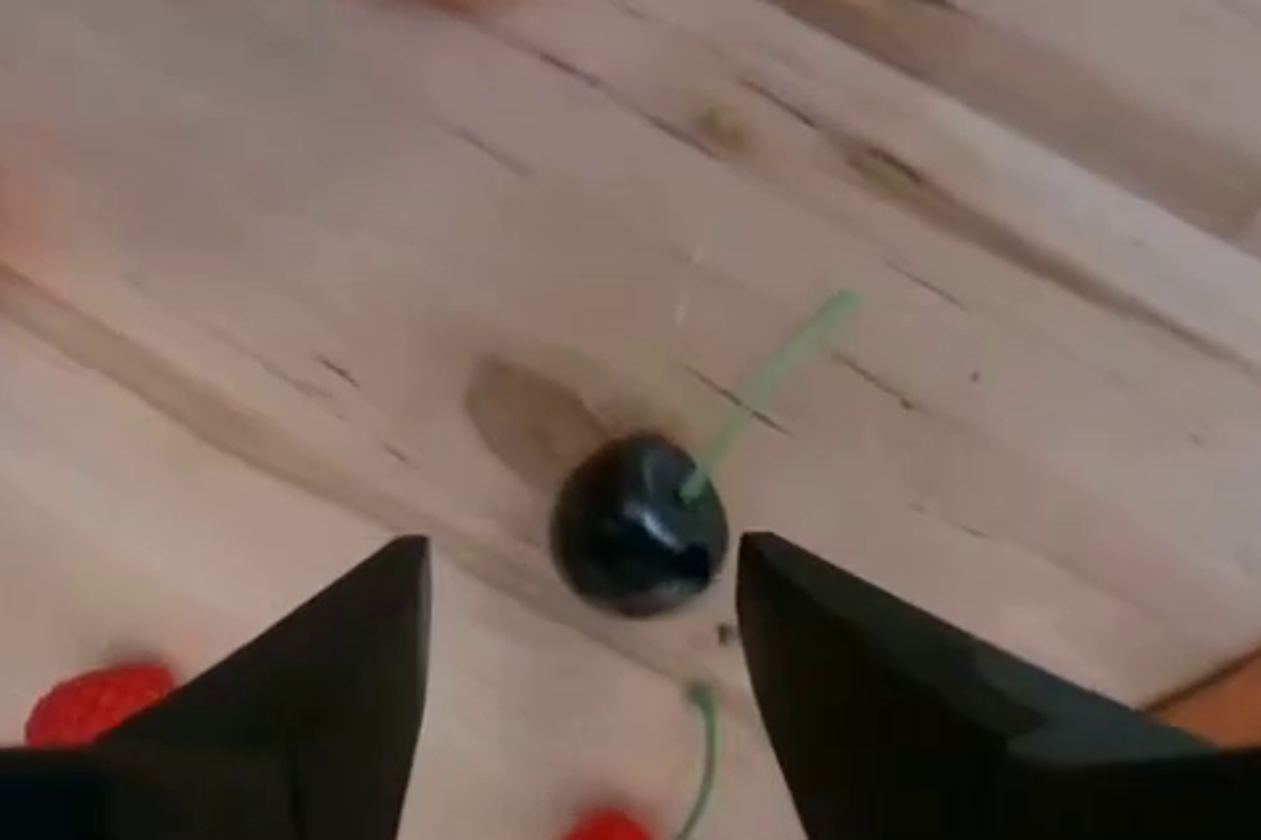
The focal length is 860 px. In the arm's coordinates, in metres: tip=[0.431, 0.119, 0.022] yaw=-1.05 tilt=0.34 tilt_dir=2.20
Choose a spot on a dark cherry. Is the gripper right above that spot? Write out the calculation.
Dark cherry: pixel (641, 527)
Spot straight below the gripper: (618, 523)
Gap right in the picture ≈ 0.004 m
Gap up in the picture ≈ 0.000 m
Picture right, in the arm's axes = (cos(yaw), sin(yaw)) = (cos(-1.05), sin(-1.05)) = (0.498, -0.867)
Picture up, in the arm's axes = (-sin(yaw), cos(yaw)) = (0.867, 0.498)
Move = gap right × picture right + gap up × picture up = 0.004 × (0.498, -0.867) + 0.000 × (0.867, 0.498) = (0.002, -0.003) m
Target = tip + move = (0.431, 0.119) + (0.002, -0.003) = (0.433, 0.116) m
Distance to move = √(0.002² + (-0.003)²) = 0.004 m
Lined up (within 0.02 m)? 0.004 < 0.02, so yes
